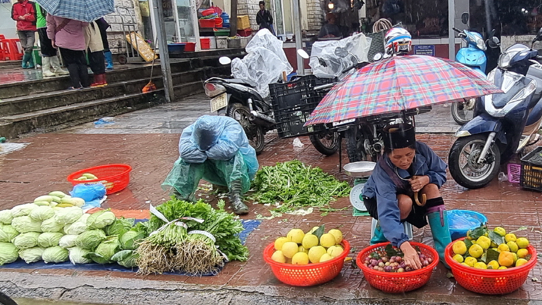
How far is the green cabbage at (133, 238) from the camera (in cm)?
358.6
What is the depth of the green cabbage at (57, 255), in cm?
365.8
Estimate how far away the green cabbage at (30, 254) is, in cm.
368.4
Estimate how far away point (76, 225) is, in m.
3.72
